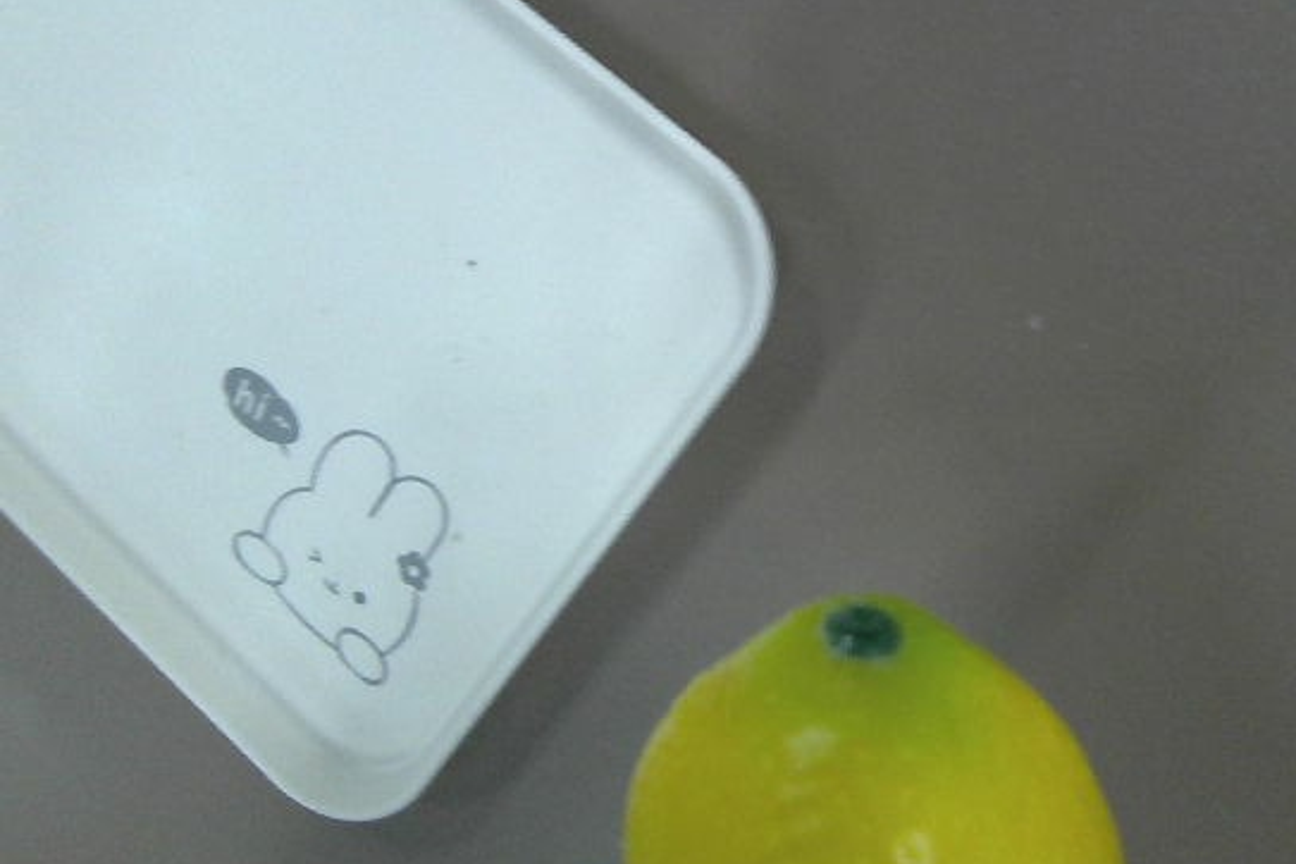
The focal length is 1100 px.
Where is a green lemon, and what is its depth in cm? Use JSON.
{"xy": [855, 753], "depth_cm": 12.0}
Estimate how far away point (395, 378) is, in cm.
29.5
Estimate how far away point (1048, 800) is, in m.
0.12
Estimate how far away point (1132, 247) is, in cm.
23.7
